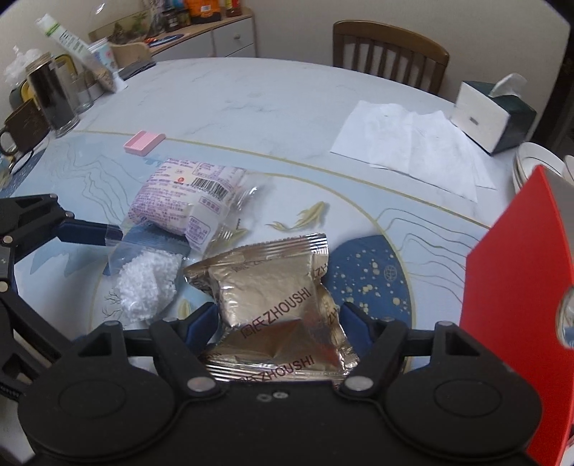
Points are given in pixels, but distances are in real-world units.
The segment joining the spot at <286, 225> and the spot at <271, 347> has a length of 114 mm.
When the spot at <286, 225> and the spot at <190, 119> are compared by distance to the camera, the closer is the spot at <286, 225>.
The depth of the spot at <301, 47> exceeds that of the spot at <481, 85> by 656 mm.
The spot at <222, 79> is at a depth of 391 mm.
